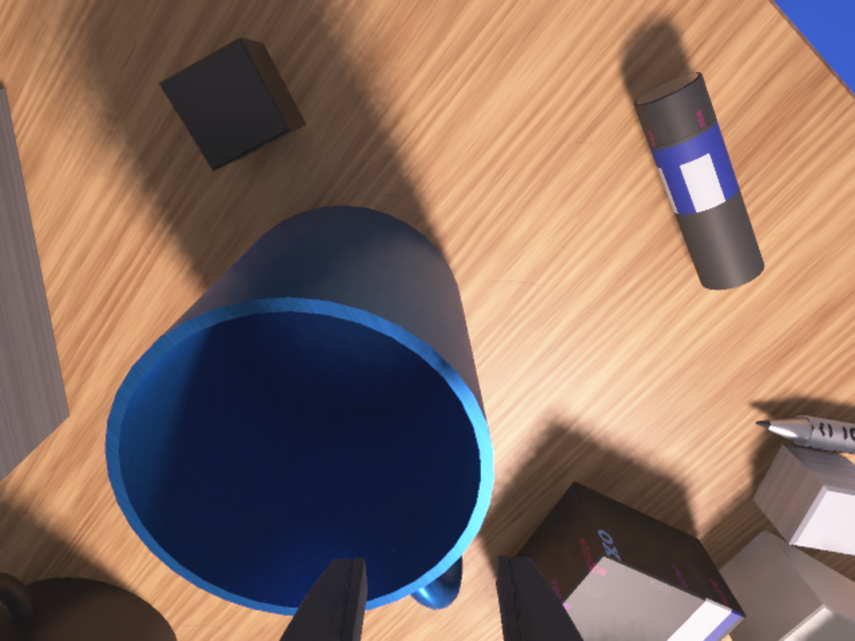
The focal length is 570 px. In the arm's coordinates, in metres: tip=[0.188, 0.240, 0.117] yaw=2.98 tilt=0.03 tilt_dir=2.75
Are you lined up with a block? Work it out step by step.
Block: at (811, 498)
Going straight down, the gripper lands at: (423, 328)
Error right in the picture ≈ 0.148 m
Error up in the picture ≈ -0.068 m
Picture right, in the arm's axes = (cos(yaw), sin(yaw)) = (cos(2.98), sin(2.98)) = (-0.987, 0.161)
Picture up, in the arm's axes = (-sin(yaw), cos(yaw)) = (-0.161, -0.987)
Move = error right × picture right + error up × picture up = 0.148 × (-0.987, 0.161) + (-0.068) × (-0.161, -0.987) = (-0.135, 0.091) m
Target = tip + move = (0.188, 0.240) + (-0.135, 0.091) = (0.053, 0.331) m
Length of the move = √((-0.135)² + 0.091²) = 0.163 m
Lined up (within 0.02 m)? 0.163 ≥ 0.02, so no
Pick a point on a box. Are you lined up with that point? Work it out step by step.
Box: at (629, 573)
Going straight down, the gripper lands at: (423, 328)
Error right in the picture ≈ 0.074 m
Error up in the picture ≈ -0.086 m
Picture right, in the arm's axes = (cos(yaw), sin(yaw)) = (cos(2.98), sin(2.98)) = (-0.987, 0.161)
Picture up, in the arm's axes = (-sin(yaw), cos(yaw)) = (-0.161, -0.987)
Move = error right × picture right + error up × picture up = 0.074 × (-0.987, 0.161) + (-0.086) × (-0.161, -0.987) = (-0.059, 0.097) m
Target = tip + move = (0.188, 0.240) + (-0.059, 0.097) = (0.129, 0.337) m
Length of the move = √((-0.059)² + 0.097²) = 0.114 m
Lined up (within 0.02 m)? 0.114 ≥ 0.02, so no
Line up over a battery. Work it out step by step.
Battery: at (700, 182)
Going straight down, the gripper lands at: (423, 328)
Error right in the picture ≈ 0.089 m
Error up in the picture ≈ 0.054 m
Picture right, in the arm's axes = (cos(yaw), sin(yaw)) = (cos(2.98), sin(2.98)) = (-0.987, 0.161)
Picture up, in the arm's axes = (-sin(yaw), cos(yaw)) = (-0.161, -0.987)
Move = error right × picture right + error up × picture up = 0.089 × (-0.987, 0.161) + 0.054 × (-0.161, -0.987) = (-0.097, -0.039) m
Target = tip + move = (0.188, 0.240) + (-0.097, -0.039) = (0.091, 0.201) m
Length of the move = √((-0.097)² + (-0.039)²) = 0.105 m
Lined up before moving (within 0.02 m)? 0.105 ≥ 0.02, so no
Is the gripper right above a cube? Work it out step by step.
Cube: at (233, 102)
Going straight down, the gripper lands at: (423, 328)
Error right in the picture ≈ -0.053 m
Error up in the picture ≈ 0.083 m
Picture right, in the arm's axes = (cos(yaw), sin(yaw)) = (cos(2.98), sin(2.98)) = (-0.987, 0.161)
Picture up, in the arm's axes = (-sin(yaw), cos(yaw)) = (-0.161, -0.987)
Move = error right × picture right + error up × picture up = -0.053 × (-0.987, 0.161) + 0.083 × (-0.161, -0.987) = (0.039, -0.090) m
Target = tip + move = (0.188, 0.240) + (0.039, -0.090) = (0.227, 0.150) m
Length of the move = √(0.039² + (-0.090)²) = 0.098 m
Lined up (within 0.02 m)? 0.098 ≥ 0.02, so no
